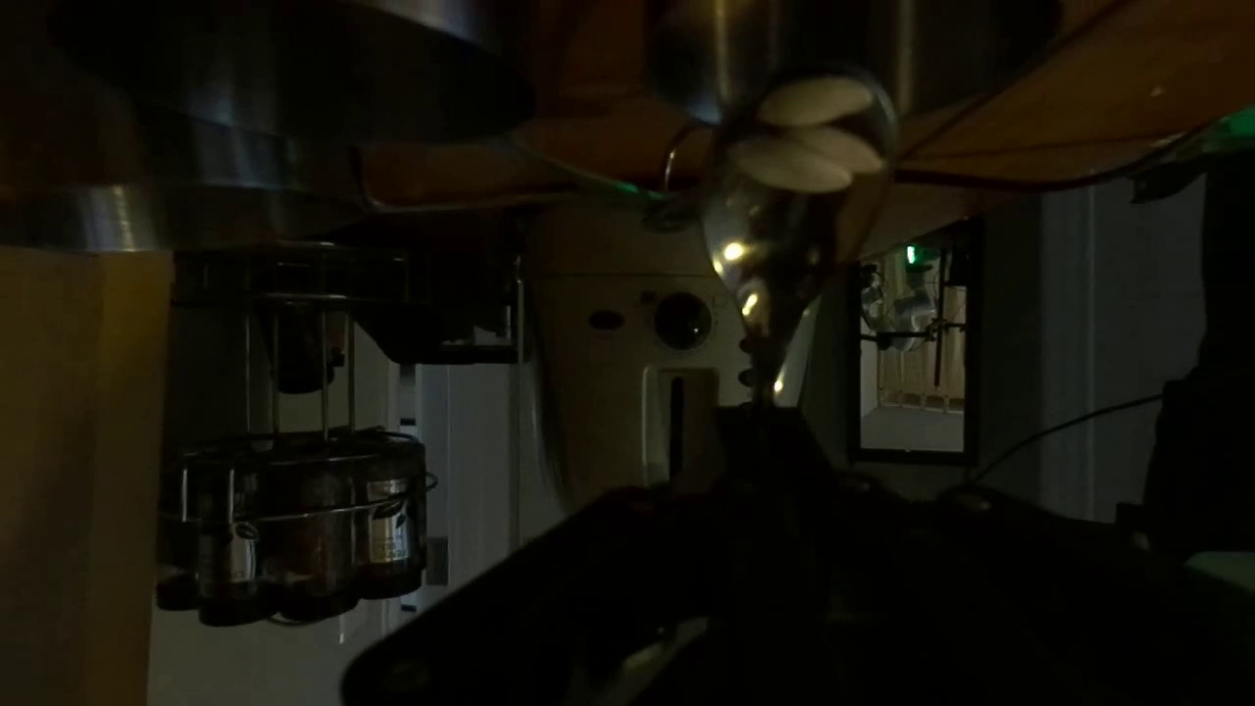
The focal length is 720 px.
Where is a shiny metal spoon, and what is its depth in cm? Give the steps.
Pixel: (799, 173)
Endpoints: (703, 185), (852, 258)
Apparent size = √((852 - 703)² + (258 - 185)²) = 166 px
Physical size ≈ 3.2 cm
Distance from the camera = focal length · physical size / apparent size = 720 · 3.2 / 166 = 13.9 cm
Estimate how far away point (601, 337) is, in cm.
33.0
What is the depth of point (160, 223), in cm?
19.7
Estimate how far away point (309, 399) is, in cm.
54.9
